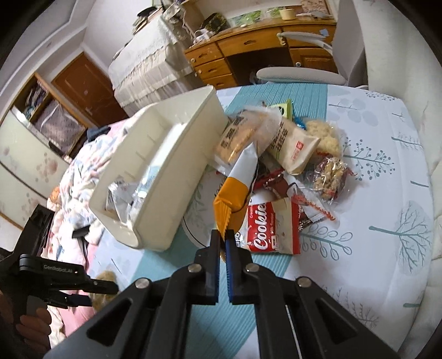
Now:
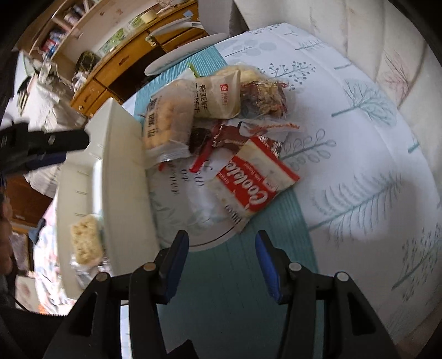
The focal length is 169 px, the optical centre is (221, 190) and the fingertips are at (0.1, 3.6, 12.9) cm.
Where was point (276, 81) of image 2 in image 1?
[346, 167]
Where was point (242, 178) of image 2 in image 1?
[262, 222]
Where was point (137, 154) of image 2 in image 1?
[208, 149]
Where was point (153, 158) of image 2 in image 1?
[216, 163]
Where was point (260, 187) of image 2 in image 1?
[268, 238]
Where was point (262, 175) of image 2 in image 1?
[275, 231]
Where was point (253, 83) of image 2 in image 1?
[326, 156]
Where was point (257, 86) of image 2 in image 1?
[327, 162]
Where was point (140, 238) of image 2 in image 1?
[169, 212]
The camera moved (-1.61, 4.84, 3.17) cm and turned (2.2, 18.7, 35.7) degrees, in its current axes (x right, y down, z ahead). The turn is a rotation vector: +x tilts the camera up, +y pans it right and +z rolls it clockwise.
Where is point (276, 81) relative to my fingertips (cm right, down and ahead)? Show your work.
Match in image 1: (346, 167)
Lens distortion: too large to triangulate
Depth by eye ≈ 17.2 cm
Right of the camera ≈ 6.9 cm
Down from the camera ≈ -13.7 cm
Offset = (right, down, depth) − fingertips = (6.9, -13.7, 17.2) − (0.1, 3.6, 12.9) = (6.8, -17.3, 4.3) cm
Between the fingers? no
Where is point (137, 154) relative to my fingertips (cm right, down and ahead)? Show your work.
Match in image 1: (208, 149)
Lens distortion: too large to triangulate
Depth by eye ≈ 23.8 cm
Right of the camera ≈ -13.2 cm
Down from the camera ≈ -5.6 cm
Offset = (right, down, depth) − fingertips = (-13.2, -5.6, 23.8) − (0.1, 3.6, 12.9) = (-13.3, -9.2, 10.9) cm
Between the fingers? no
